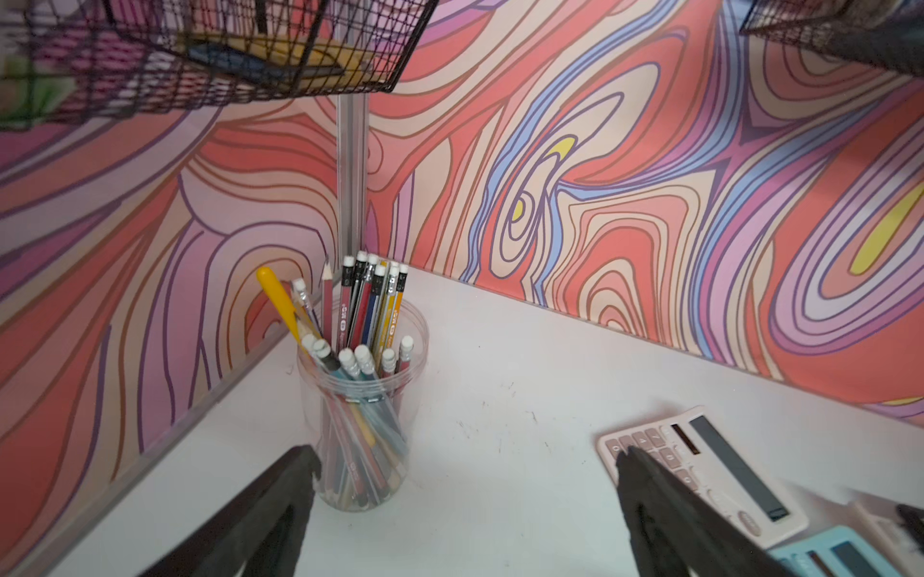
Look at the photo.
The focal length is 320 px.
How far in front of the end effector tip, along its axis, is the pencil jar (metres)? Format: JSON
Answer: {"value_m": 0.091}
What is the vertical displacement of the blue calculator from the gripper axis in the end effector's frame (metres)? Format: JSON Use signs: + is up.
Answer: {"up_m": -0.239}
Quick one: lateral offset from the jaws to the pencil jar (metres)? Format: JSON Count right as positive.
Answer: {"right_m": -0.068}
